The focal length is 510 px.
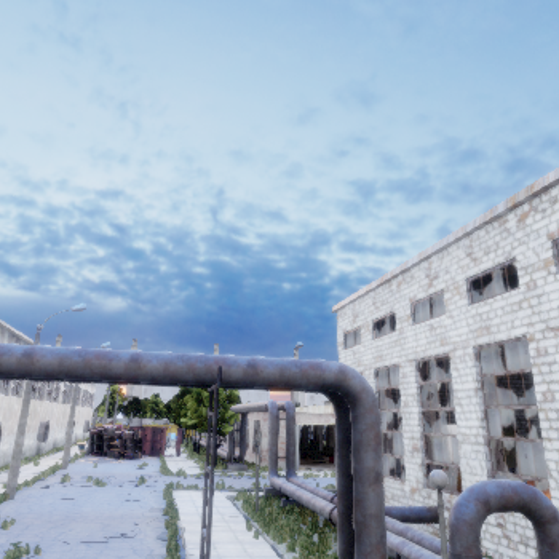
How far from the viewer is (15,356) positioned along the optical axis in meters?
9.06

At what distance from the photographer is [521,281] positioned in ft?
54.8

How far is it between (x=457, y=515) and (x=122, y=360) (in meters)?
7.04

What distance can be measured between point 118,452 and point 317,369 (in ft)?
165

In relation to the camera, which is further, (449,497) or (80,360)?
(449,497)

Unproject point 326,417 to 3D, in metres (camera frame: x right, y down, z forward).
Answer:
(4.38, 13.07, 50.85)

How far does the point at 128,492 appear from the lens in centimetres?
3083

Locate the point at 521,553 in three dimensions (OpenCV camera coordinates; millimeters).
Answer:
(7140, 8053, 16329)

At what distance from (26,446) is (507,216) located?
1826 inches

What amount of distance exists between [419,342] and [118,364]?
16.3m

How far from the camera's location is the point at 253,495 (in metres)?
29.9

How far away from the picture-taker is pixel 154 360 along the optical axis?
9619mm

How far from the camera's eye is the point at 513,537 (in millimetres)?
16685

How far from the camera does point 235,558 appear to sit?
17.3 meters

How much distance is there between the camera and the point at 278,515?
23.9m

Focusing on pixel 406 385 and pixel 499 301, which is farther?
pixel 406 385

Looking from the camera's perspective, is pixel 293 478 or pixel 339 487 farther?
pixel 293 478

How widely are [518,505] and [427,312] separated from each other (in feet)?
80.9

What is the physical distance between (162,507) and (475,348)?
17264 millimetres

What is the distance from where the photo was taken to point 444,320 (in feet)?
69.0

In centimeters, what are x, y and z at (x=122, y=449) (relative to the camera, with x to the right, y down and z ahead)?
(-1652, 1747, 5430)

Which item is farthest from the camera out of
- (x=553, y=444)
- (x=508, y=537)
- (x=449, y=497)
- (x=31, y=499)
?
(x=31, y=499)

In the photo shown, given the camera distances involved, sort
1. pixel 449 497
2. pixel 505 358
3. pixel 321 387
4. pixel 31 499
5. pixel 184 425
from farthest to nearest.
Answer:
pixel 184 425 > pixel 505 358 > pixel 31 499 > pixel 449 497 > pixel 321 387
